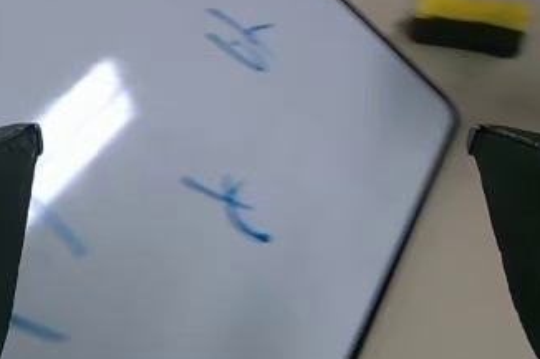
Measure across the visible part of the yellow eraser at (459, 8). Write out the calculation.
Physical span ≈ 6.6 cm
Endpoints: (418, 2), (528, 18)
Span in pixels = √((528 - 418)² + (18 - 2)²) = 111 px
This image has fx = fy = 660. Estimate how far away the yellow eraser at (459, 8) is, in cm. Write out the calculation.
Depth = focal length · physical span / span in pixels = 660 · 6.6 / 111 = 39.2 cm
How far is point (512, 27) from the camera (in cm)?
39.1
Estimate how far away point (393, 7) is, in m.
0.444
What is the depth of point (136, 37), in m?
0.260
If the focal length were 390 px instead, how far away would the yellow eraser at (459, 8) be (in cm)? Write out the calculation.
Depth = focal length · physical span / span in pixels = 390 · 6.6 / 111 = 23.2 cm
